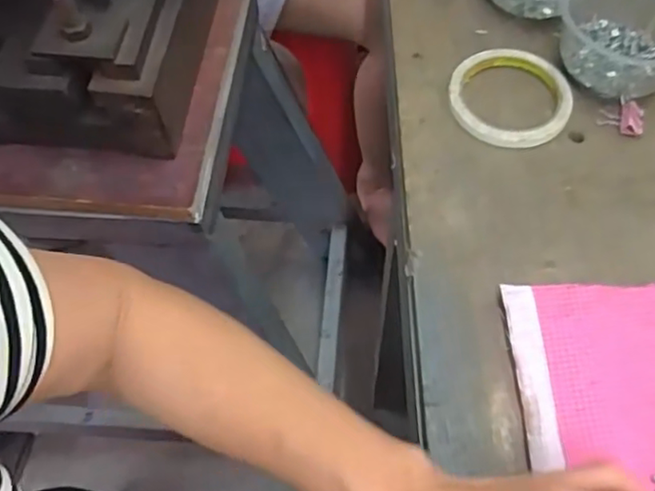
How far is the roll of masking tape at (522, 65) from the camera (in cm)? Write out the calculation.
Endpoints: (448, 98), (573, 98)
Actual span ≈ 10.1 cm
Span in the image = 573 - 448 = 125 px
Focal length ≈ 630 px
Depth = focal length * actual span / span in the image = 630 * 10.1 / 125 = 50.9 cm
